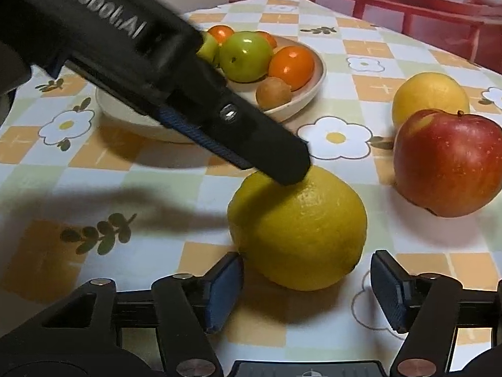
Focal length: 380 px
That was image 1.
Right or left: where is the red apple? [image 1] right
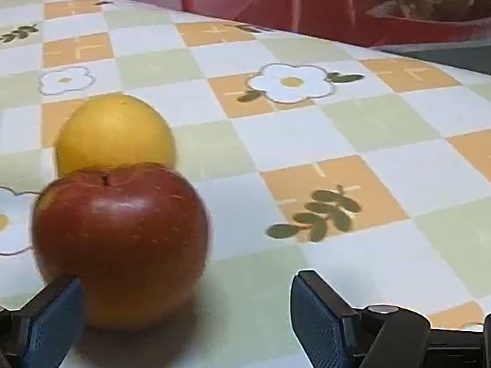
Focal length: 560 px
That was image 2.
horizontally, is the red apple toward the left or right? left
